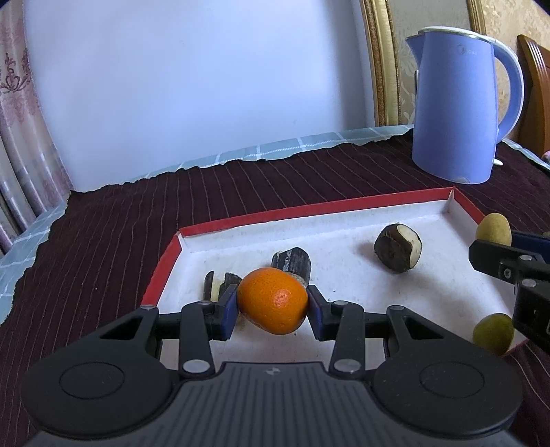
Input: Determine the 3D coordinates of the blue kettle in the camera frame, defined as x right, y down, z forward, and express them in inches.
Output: 10.3, -5.4, 10.7
